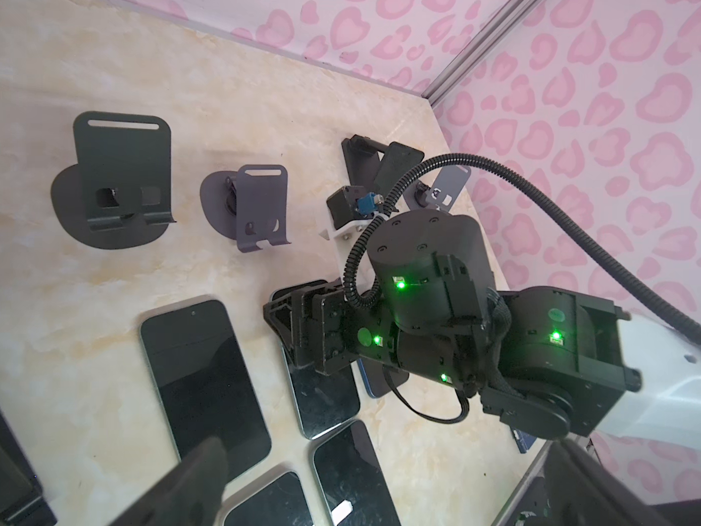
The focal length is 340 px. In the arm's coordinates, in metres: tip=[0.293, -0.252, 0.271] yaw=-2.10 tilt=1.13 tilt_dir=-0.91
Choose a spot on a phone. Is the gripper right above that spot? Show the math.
Phone: at (207, 395)
Going straight down, the gripper lands at: (173, 474)
Error right in the image ≈ 0.009 m
Error up in the image ≈ 0.056 m
Image right, in the arm's axes = (cos(yaw), sin(yaw)) = (cos(-2.10), sin(-2.10)) = (-0.505, -0.863)
Image up, in the arm's axes = (-sin(yaw), cos(yaw)) = (0.863, -0.505)
Move = error right × image right + error up × image up = 0.009 × (-0.505, -0.863) + 0.056 × (0.863, -0.505) = (0.044, -0.036) m
Target = tip + move = (0.293, -0.252) + (0.044, -0.036) = (0.337, -0.288) m
Length of the move = √(0.044² + (-0.036)²) = 0.057 m
Lined up (within 0.02 m)? 0.057 ≥ 0.02, so no
